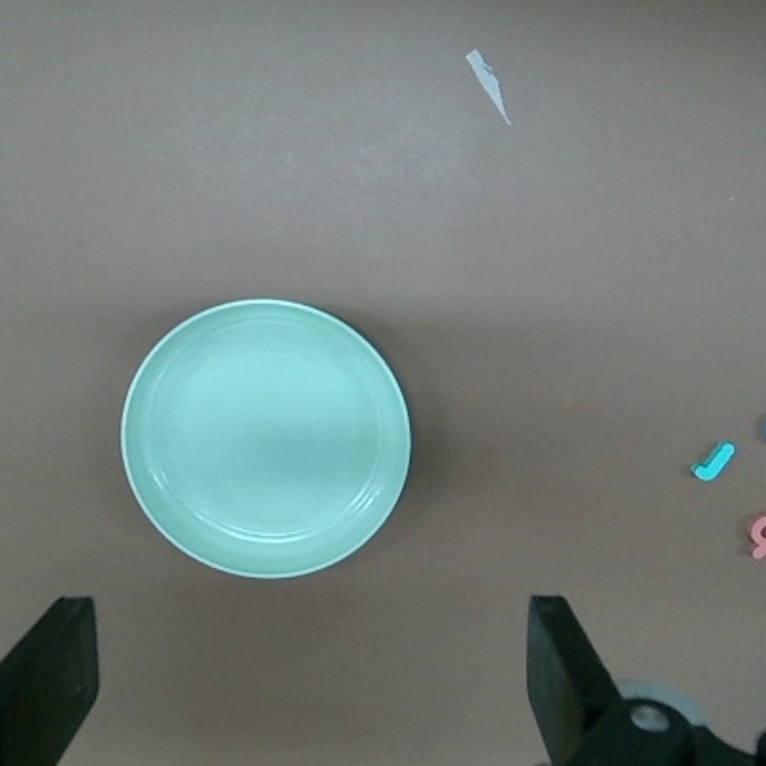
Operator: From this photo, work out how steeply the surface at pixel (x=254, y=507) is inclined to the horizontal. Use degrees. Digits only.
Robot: 1
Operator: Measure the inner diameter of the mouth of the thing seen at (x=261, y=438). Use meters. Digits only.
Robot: 0.19
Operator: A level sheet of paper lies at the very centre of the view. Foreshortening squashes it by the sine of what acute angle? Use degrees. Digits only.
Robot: 77
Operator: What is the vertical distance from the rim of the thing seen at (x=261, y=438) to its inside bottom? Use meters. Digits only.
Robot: 0.02
